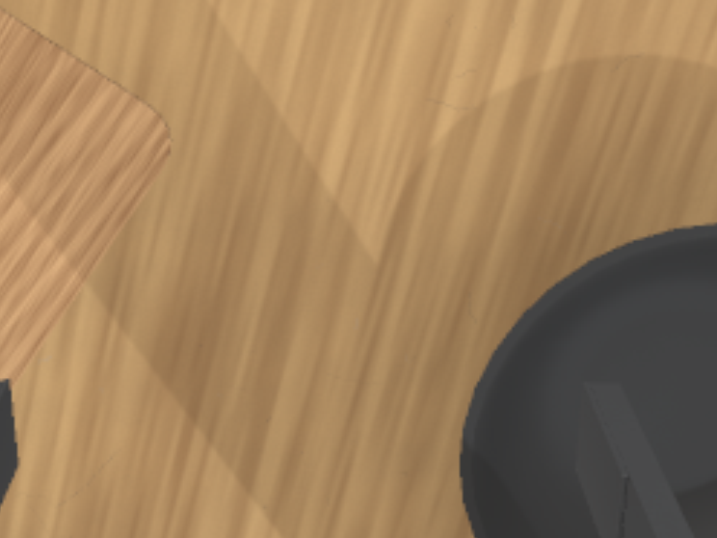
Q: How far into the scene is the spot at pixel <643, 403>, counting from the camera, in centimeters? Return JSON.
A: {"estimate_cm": 32.2}
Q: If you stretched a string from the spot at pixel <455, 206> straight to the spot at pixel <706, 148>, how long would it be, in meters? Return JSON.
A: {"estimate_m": 0.067}
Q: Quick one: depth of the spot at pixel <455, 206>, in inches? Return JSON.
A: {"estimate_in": 11.8}
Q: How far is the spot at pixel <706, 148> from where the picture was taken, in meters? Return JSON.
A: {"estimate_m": 0.298}
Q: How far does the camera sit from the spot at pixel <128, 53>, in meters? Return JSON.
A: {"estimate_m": 0.280}
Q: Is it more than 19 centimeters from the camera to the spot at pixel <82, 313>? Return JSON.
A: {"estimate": true}
